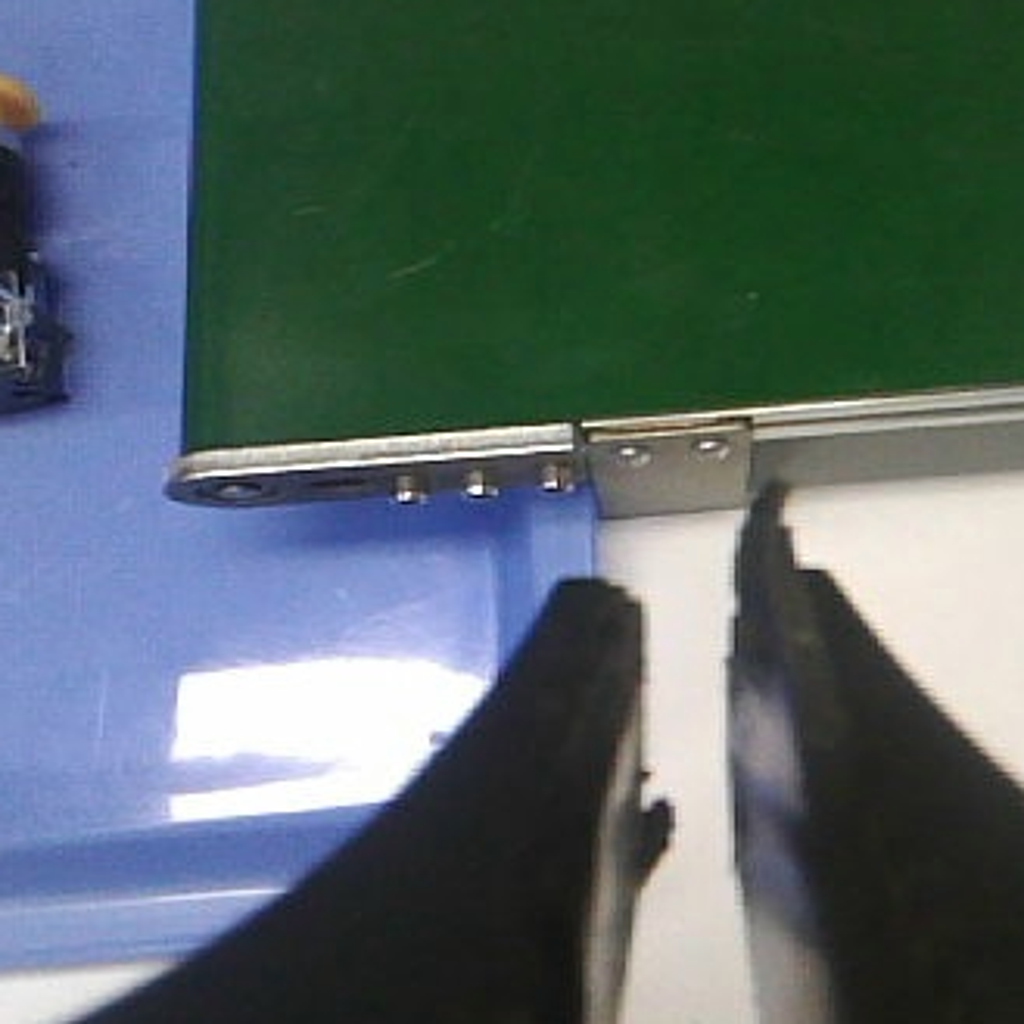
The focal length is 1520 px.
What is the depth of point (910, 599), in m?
0.347
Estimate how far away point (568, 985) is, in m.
0.081
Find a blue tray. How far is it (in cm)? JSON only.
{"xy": [32, 714], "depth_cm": 33.8}
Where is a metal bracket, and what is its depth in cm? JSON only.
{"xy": [645, 465], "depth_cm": 31.1}
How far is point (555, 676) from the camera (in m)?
0.099
